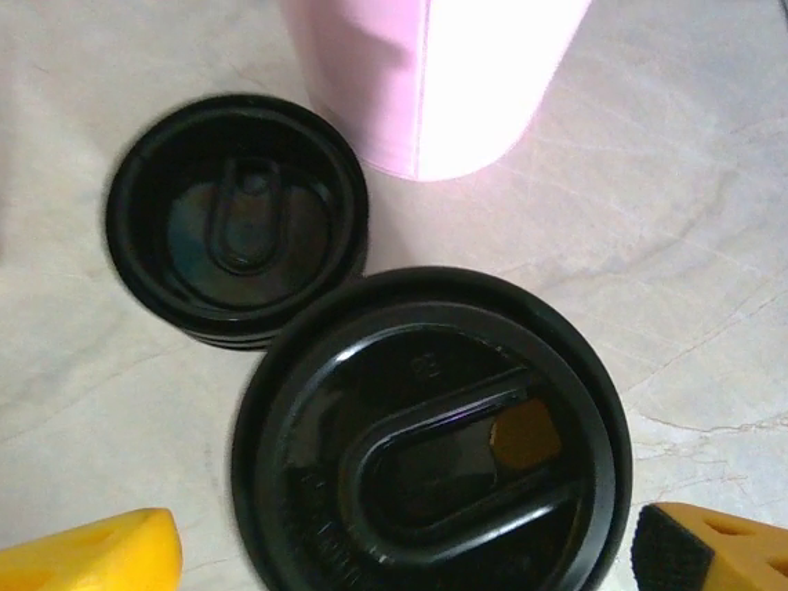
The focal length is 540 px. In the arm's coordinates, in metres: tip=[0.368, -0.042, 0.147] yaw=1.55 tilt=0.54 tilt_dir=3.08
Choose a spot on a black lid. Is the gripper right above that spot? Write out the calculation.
Black lid: at (434, 461)
Where the gripper would land: (405, 512)
Offset right in the image ~ 0.007 m
Offset up in the image ~ 0.010 m
Image right, in the arm's axes = (cos(yaw), sin(yaw)) = (cos(1.55), sin(1.55)) = (0.021, 1.000)
Image up, in the arm's axes = (-sin(yaw), cos(yaw)) = (-1.000, 0.021)
Move = offset right * image right + offset up * image up = 0.007 * (0.021, 1.000) + 0.010 * (-1.000, 0.021) = (-0.010, 0.007) m
Target = tip + move = (0.368, -0.042) + (-0.010, 0.007) = (0.358, -0.035) m
Length of the move = sqrt((-0.010)**2 + 0.007**2) = 0.012 m
Lined up (within 0.02 m)? 0.012 < 0.02, so yes
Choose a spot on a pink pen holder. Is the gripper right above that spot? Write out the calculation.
Pink pen holder: at (434, 75)
Where the gripper would land: (405, 512)
Offset right in the image ~ 0.011 m
Offset up in the image ~ 0.110 m
Image right, in the arm's axes = (cos(yaw), sin(yaw)) = (cos(1.55), sin(1.55)) = (0.021, 1.000)
Image up, in the arm's axes = (-sin(yaw), cos(yaw)) = (-1.000, 0.021)
Move = offset right * image right + offset up * image up = 0.011 * (0.021, 1.000) + 0.110 * (-1.000, 0.021) = (-0.110, 0.013) m
Target = tip + move = (0.368, -0.042) + (-0.110, 0.013) = (0.258, -0.029) m
Length of the move = sqrt((-0.110)**2 + 0.013**2) = 0.111 m
Lined up (within 0.02 m)? 0.111 >= 0.02, so no
